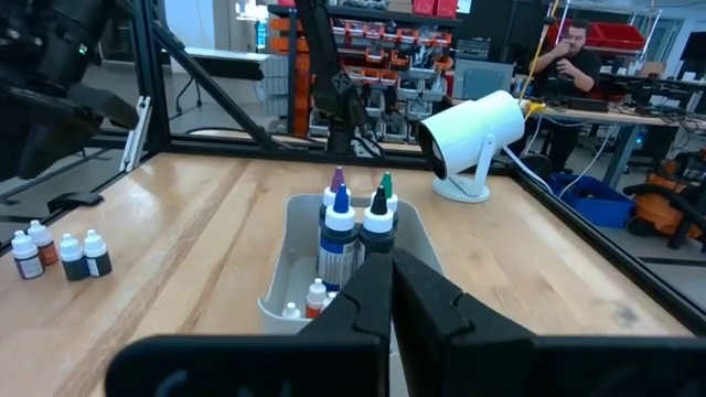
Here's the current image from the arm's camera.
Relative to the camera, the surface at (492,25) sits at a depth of 3.82 m.
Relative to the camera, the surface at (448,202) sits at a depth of 0.61 m.
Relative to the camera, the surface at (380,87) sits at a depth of 2.24 m.
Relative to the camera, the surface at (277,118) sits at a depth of 2.75 m.
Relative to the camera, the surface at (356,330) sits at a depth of 0.06 m.
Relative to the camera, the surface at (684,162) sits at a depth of 2.33 m.
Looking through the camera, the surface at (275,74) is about 2.61 m away.
